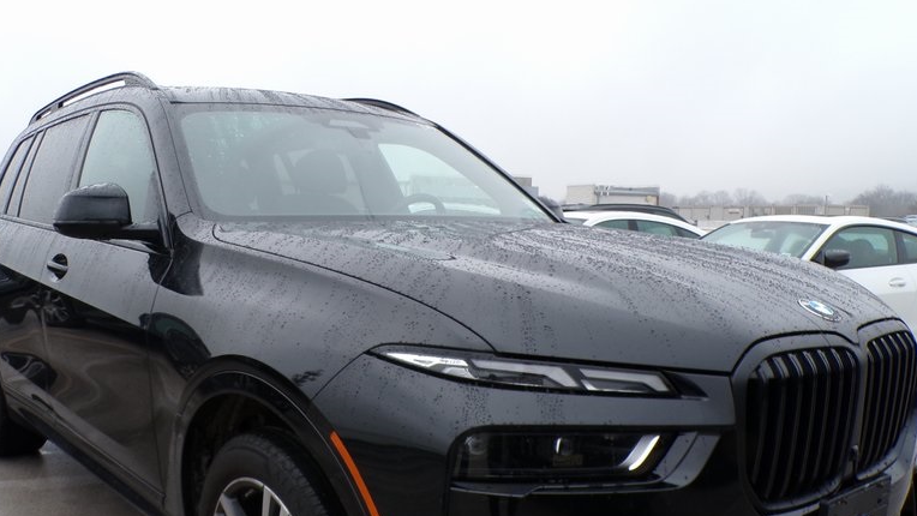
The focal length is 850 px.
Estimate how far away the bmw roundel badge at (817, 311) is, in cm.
189.4
